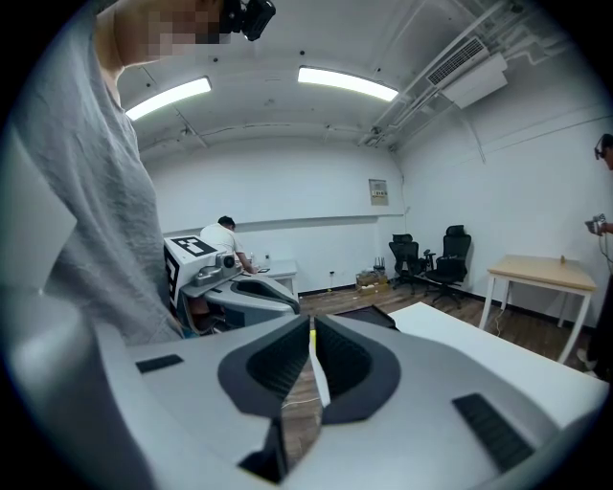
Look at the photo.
How far off is point column 261, row 234 from whoever took this picture? I need it in metres. Round it. -> 2.3
How far off is point column 283, row 189 from whoever took this picture? I need it in metres. Round it. -> 2.3
How far off is point column 396, row 306 from whoever took this picture? I need it in metres. Round it. -> 1.8
How far off is point column 392, row 162 from whoever took this picture? I need it in metres. Round it. -> 2.6
How far off is point column 252, row 235 from whoever took this picture? I need it in metres. Round it. -> 2.3
How far off is point column 315, row 294 from whoever took this picture? I need it in metres. Round it. -> 2.5
Need depth of point column 322, row 236 from the camera. I need it in metres. Round it. -> 2.5
How far are point column 252, row 235 and point column 396, row 306 from each other? I need it in metres. Round it. -> 2.4
